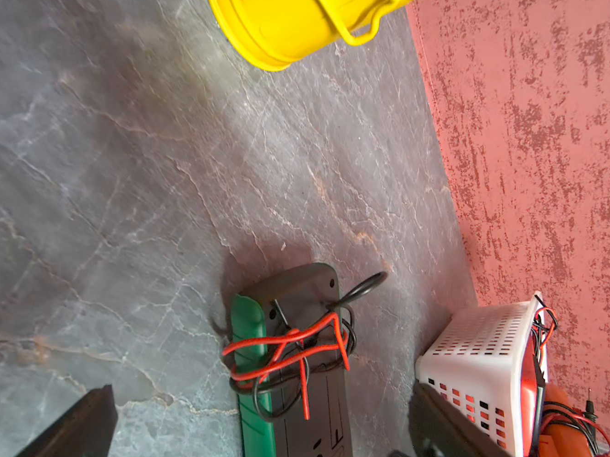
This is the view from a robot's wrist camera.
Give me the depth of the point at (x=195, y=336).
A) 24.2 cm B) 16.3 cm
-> B)
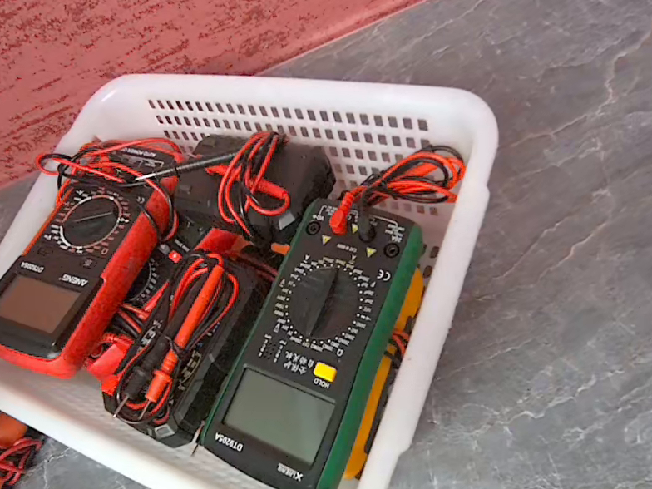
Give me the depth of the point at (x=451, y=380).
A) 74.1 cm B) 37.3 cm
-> B)
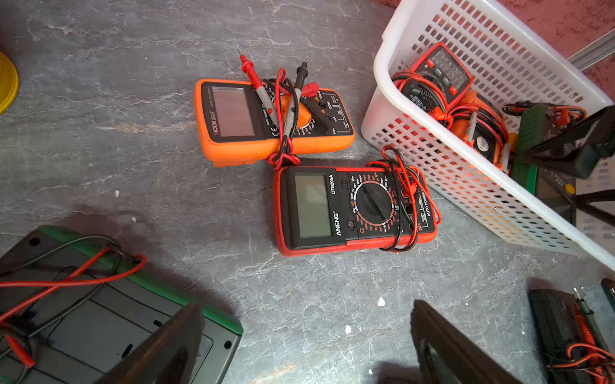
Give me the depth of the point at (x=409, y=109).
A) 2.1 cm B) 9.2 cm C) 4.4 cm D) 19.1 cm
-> D)
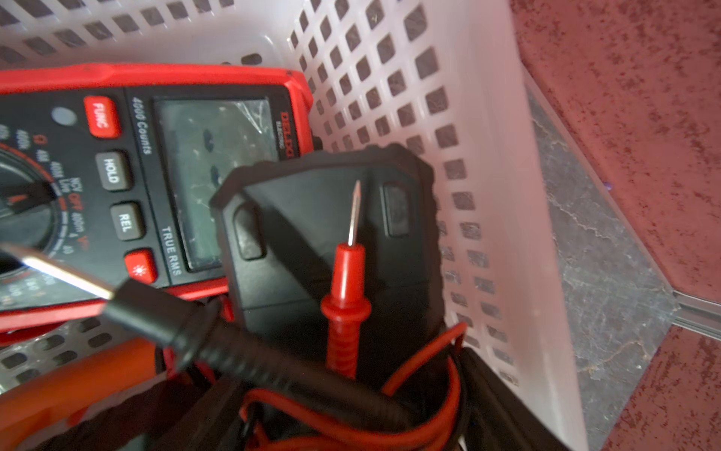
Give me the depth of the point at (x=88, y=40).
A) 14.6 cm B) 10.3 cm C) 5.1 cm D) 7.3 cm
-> B)
